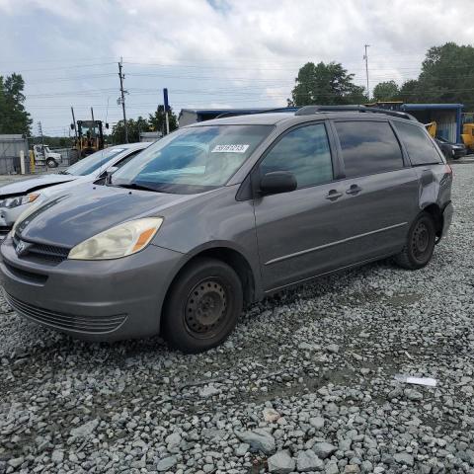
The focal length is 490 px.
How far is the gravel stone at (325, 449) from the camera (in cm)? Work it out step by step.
Endpoints: (317, 442), (330, 456)
Actual size ≈ 9.7 cm
Size in pixels = √((330 − 317)² + (456 − 442)²) = 19 px
Depth = focal length × actual size ÷ size in pixels = 490 × 9.7 ÷ 19 = 250.2 cm
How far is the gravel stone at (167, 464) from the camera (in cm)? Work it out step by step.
Endpoints: (156, 468), (176, 458)
Actual size ≈ 11.3 cm
Size in pixels = √((176 − 156)² + (468 − 458)²) = 22 px
Depth = focal length × actual size ÷ size in pixels = 490 × 11.3 ÷ 22 = 251.7 cm
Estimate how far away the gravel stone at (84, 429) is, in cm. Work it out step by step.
Endpoints: (70, 434), (99, 419)
Actual size ≈ 17.8 cm
Size in pixels = √((99 − 70)² + (434 − 419)²) = 33 px
Depth = focal length × actual size ÷ size in pixels = 490 × 17.8 ÷ 33 = 264.3 cm
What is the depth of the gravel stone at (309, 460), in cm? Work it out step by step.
Endpoints: (296, 463), (323, 463)
Actual size ≈ 13.5 cm
Size in pixels = 323 − 296 = 27 px
Depth = focal length × actual size ÷ size in pixels = 490 × 13.5 ÷ 27 = 245.0 cm
